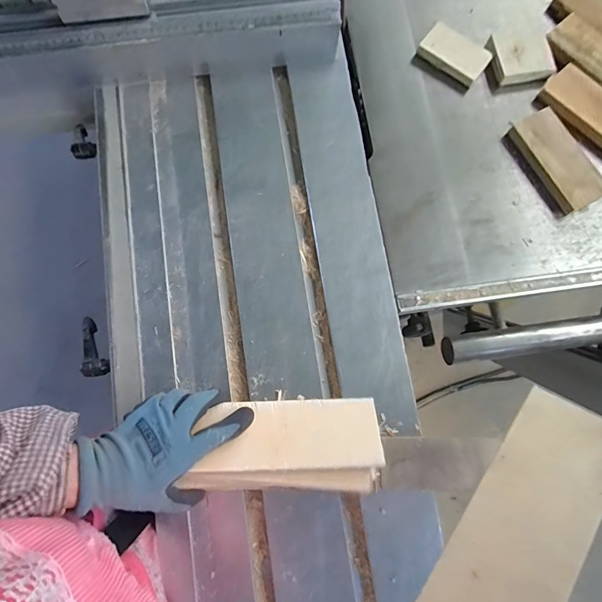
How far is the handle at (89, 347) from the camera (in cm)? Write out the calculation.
Edge pixels: (89, 316), (89, 377)
True span ≈ 8.0 cm
Apparent span = 377 - 316 = 61 px
Focal length ≈ 380 px
Distance from the camera = focal length · true span / apparent span = 380 · 8.0 / 61 = 49.8 cm
